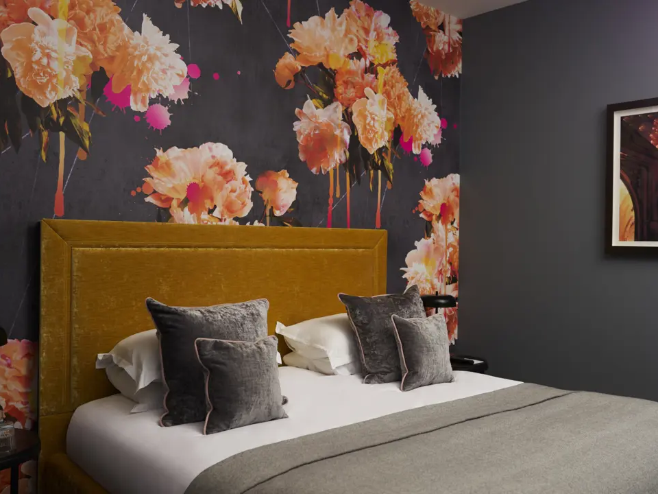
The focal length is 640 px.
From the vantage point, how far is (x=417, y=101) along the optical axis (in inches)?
157

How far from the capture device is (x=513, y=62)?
12.8 feet

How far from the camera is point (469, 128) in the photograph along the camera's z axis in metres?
4.17

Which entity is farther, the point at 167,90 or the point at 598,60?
the point at 598,60

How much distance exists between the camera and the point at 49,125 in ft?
8.47

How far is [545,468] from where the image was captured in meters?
1.71

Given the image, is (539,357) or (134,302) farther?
(539,357)

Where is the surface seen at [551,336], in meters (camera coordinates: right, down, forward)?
(1.32, 0.53, 3.72)

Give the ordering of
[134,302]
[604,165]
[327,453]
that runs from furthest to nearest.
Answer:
[604,165]
[134,302]
[327,453]

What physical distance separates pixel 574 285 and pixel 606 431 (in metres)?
1.72

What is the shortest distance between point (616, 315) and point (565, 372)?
18.7 inches

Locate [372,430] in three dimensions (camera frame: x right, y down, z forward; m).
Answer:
(0.14, 0.61, 2.10)

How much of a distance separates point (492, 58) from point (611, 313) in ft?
5.77

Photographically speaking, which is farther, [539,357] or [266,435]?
[539,357]

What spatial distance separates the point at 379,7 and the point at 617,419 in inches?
106

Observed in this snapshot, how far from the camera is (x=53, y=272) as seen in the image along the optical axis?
2540mm

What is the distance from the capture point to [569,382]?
3.64 metres

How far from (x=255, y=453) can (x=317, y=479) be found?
0.29m

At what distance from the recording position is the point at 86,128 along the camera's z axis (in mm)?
2682

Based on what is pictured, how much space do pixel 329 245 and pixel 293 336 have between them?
0.61 meters

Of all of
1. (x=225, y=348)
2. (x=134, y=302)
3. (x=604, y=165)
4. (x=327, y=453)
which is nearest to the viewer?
(x=327, y=453)

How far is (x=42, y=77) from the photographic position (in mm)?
2559

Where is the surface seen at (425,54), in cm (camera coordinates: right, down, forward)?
(62, -122, 403)
